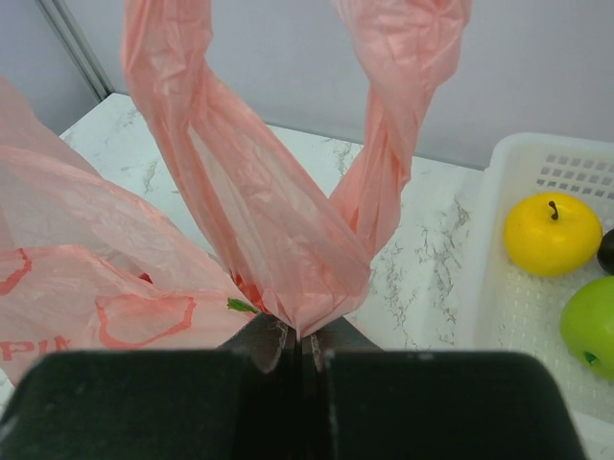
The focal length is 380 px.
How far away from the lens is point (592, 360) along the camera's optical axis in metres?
0.292

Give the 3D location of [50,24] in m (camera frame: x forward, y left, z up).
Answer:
(0.627, 0.431, 0.349)

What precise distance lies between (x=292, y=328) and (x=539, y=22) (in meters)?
0.413

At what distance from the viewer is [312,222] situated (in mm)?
83

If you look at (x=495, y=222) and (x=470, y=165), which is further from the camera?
(x=470, y=165)

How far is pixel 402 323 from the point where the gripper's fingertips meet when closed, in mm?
252

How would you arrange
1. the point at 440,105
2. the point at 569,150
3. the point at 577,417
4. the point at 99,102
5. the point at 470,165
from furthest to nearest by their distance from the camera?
1. the point at 99,102
2. the point at 470,165
3. the point at 440,105
4. the point at 569,150
5. the point at 577,417

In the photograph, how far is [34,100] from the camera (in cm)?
64.3

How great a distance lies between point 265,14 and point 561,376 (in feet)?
1.664

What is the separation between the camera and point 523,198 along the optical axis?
384 mm

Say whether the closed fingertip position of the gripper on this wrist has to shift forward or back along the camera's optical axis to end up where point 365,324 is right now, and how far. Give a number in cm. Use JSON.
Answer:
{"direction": "forward", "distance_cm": 22.4}

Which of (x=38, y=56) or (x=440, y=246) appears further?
(x=38, y=56)

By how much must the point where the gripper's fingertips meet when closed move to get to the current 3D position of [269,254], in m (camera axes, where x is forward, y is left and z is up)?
(-0.063, 0.006, 0.015)

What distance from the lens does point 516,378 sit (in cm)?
3.2

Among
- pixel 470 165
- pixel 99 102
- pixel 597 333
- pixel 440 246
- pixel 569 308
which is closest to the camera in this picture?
pixel 597 333

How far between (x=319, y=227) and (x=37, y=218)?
181mm

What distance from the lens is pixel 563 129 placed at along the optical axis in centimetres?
42.1

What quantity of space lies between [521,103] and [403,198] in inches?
6.58

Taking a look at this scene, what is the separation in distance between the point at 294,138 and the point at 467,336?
395mm

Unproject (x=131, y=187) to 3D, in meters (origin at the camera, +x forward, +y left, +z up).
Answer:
(0.536, 0.249, 0.062)

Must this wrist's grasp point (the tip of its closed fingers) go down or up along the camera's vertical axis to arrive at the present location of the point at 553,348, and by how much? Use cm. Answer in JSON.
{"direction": "down", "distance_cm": 8.6}

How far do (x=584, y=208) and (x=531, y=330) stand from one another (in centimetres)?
12.1

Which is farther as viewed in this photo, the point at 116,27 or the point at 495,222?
the point at 116,27

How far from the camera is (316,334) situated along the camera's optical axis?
88 millimetres

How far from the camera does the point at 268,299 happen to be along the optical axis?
0.299 ft

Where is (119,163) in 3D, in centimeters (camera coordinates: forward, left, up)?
(57.4, 28.6, 10.4)

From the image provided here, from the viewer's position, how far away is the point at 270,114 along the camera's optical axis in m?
0.600
